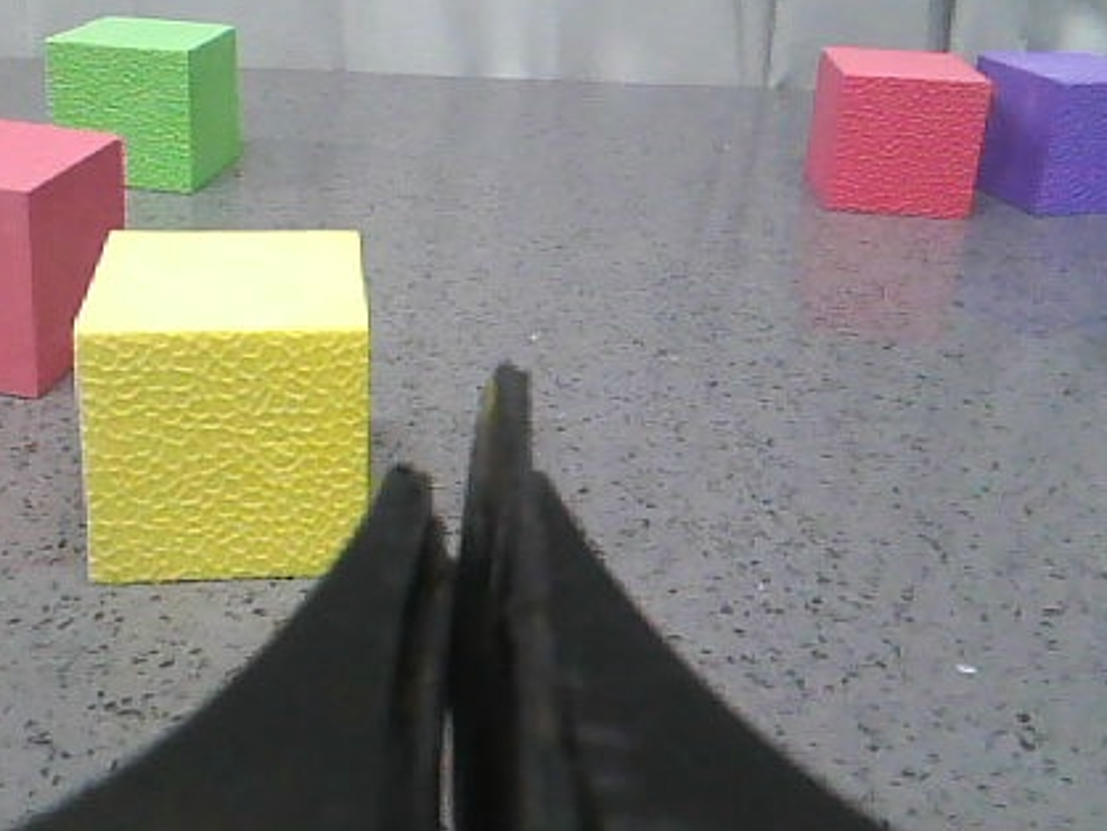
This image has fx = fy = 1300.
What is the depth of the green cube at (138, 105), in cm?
55.1
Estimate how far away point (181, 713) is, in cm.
24.5
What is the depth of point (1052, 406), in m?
0.388
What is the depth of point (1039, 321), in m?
0.452
